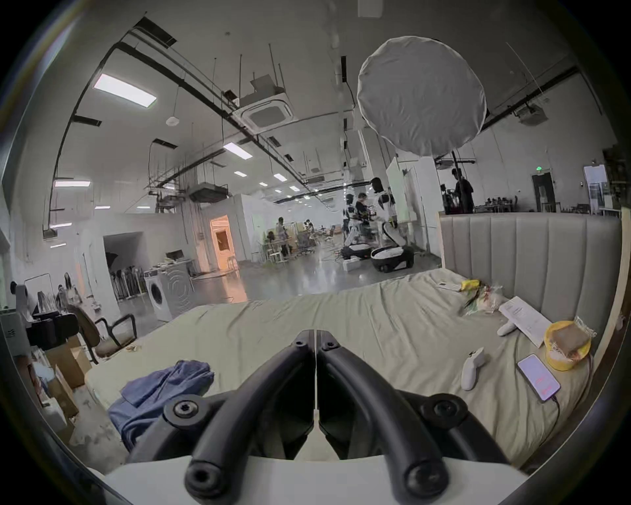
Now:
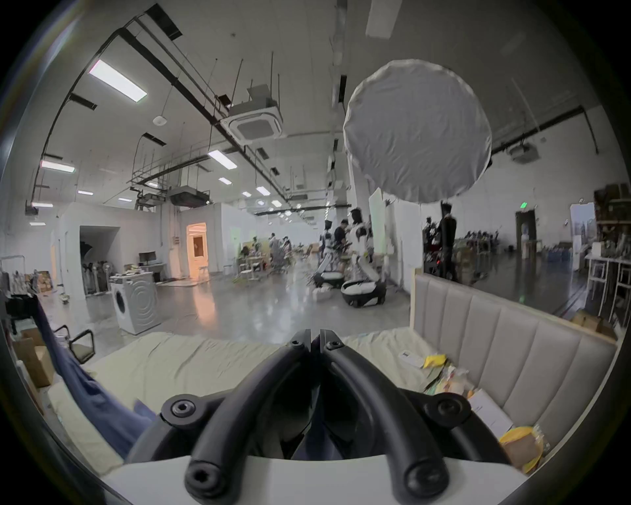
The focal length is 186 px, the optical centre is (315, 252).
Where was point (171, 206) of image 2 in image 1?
[192, 204]
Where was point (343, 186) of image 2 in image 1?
[358, 164]
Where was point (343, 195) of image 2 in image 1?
[359, 173]
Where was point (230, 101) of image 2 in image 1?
[235, 95]
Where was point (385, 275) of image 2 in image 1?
[411, 243]
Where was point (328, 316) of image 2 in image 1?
[360, 282]
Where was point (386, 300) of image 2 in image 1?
[415, 264]
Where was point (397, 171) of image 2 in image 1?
[410, 129]
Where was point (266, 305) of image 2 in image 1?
[297, 282]
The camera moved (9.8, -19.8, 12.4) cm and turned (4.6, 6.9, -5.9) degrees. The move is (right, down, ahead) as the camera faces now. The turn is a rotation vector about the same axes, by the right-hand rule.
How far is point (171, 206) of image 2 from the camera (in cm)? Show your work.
In image 1: (192, 204)
Lens distortion: too large to triangulate
Depth ≈ 607.2 cm
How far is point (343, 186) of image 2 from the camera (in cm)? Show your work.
In image 1: (358, 164)
Lens distortion: too large to triangulate
Depth ≈ 722.6 cm
